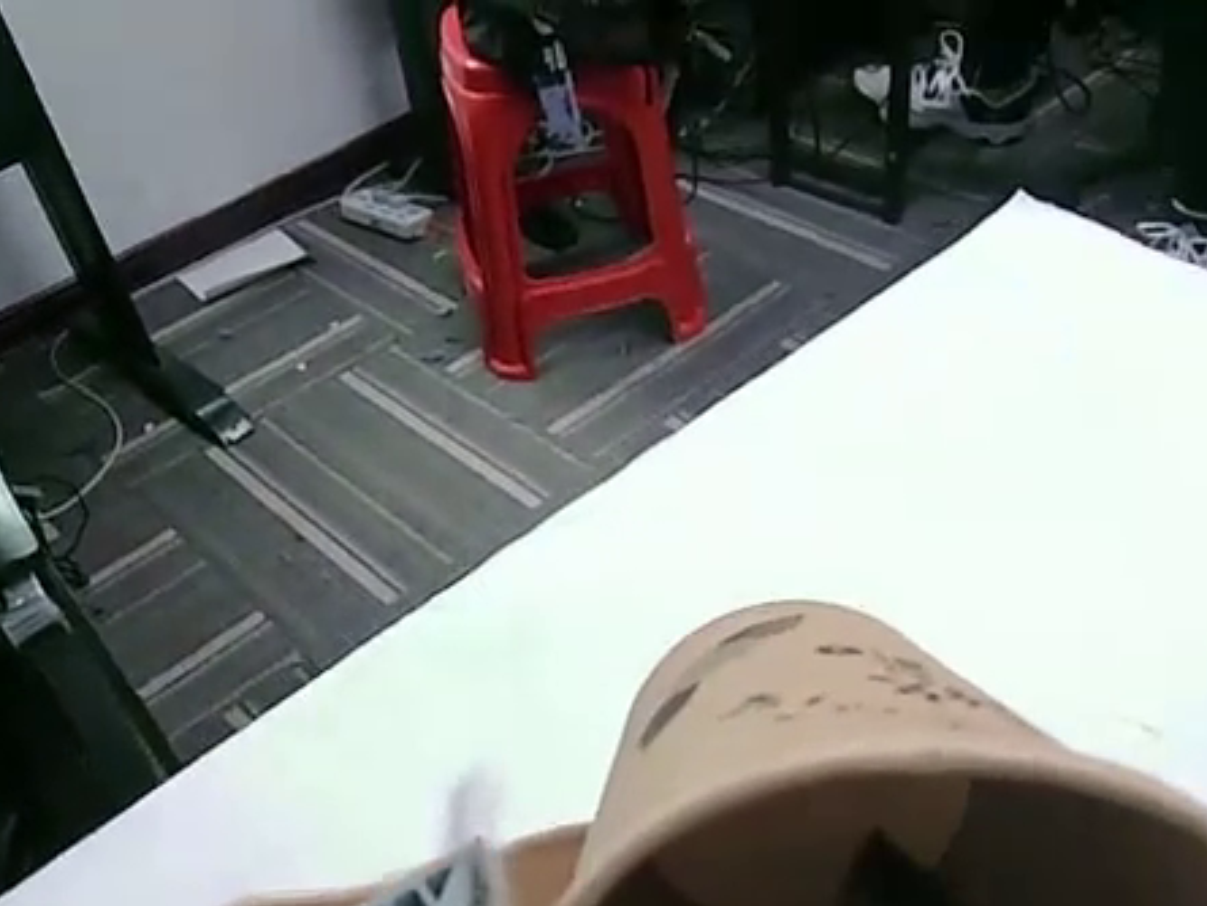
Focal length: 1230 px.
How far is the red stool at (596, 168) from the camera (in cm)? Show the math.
Real span ≈ 25.5 cm
Endpoints: (463, 198), (670, 153)
Apparent span = √((670 - 463)² + (198 - 153)²) = 212 px
Distance from the camera = focal length × real span / apparent span = 1230 × 25.5 / 212 = 147.9 cm
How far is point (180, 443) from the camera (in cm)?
161.3
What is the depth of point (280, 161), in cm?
199.4
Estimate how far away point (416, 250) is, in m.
1.791
